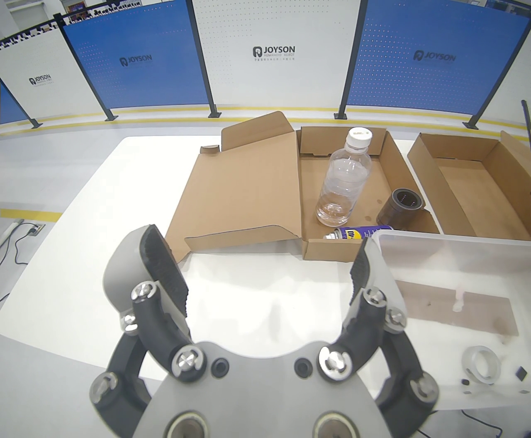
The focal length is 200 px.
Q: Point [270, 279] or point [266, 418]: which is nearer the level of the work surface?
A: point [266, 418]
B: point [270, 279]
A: B
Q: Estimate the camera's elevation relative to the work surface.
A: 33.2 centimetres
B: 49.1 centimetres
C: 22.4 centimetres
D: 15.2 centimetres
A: A
